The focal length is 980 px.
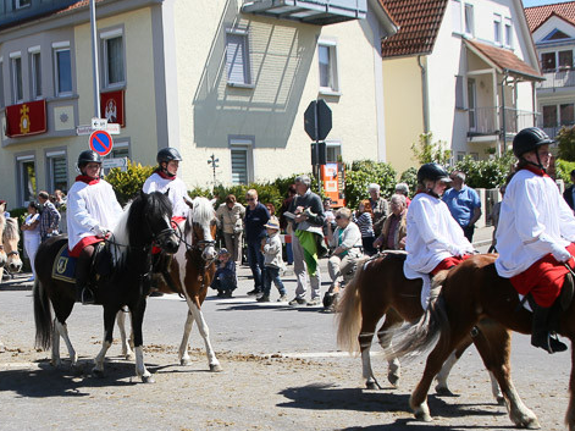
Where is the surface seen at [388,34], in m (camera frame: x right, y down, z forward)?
(3.90, -7.10, 40.32)

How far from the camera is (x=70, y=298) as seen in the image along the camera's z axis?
10.7 meters

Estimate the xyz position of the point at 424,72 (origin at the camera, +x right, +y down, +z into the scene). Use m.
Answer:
(5.46, -5.77, 41.65)

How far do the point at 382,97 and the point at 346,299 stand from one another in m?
31.4

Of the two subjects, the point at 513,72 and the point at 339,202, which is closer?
the point at 339,202

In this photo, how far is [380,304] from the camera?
9.30m

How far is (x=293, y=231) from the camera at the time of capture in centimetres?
1830

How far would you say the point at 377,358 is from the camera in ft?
35.4

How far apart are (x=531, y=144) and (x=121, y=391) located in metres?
4.59

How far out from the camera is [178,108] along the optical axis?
31.4m

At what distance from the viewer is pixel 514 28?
50192 millimetres

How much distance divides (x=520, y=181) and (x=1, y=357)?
7387 millimetres

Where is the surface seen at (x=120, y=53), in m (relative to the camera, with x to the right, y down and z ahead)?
(-5.53, -5.37, 32.45)

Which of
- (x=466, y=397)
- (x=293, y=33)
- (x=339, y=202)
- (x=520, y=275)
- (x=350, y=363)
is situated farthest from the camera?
(x=293, y=33)

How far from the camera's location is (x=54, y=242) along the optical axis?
11210 millimetres

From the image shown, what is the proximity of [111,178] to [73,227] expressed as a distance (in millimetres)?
16352

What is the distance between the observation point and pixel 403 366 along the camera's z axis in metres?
10.8

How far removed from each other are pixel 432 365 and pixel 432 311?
440 mm

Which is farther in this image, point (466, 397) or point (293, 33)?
point (293, 33)

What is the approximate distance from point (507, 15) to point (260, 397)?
4298 cm

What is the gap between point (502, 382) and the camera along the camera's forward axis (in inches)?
307

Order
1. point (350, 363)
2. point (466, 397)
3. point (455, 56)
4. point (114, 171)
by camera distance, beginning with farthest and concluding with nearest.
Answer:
point (455, 56) → point (114, 171) → point (350, 363) → point (466, 397)
